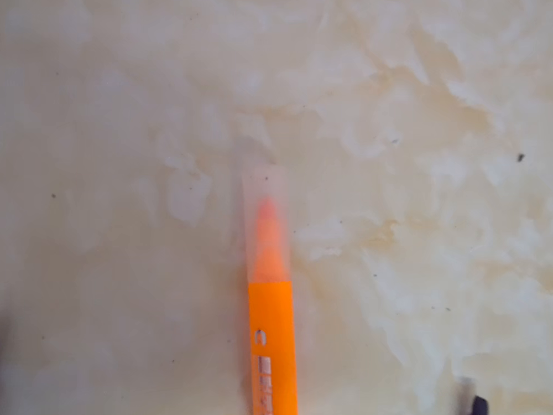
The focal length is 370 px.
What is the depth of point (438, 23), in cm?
15.1
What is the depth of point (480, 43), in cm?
15.6
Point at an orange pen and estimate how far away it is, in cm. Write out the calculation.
Position in the image: (274, 387)
Opposite edges: (250, 380), (297, 378)
Apparent size = √((297 - 250)² + (380 - 378)²) = 47 px
True size ≈ 1.5 cm
Distance = focal length × true size / apparent size = 370 × 1.5 / 47 = 11.8 cm
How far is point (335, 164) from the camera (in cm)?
14.0
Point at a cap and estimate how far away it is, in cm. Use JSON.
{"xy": [263, 203], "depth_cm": 13.2}
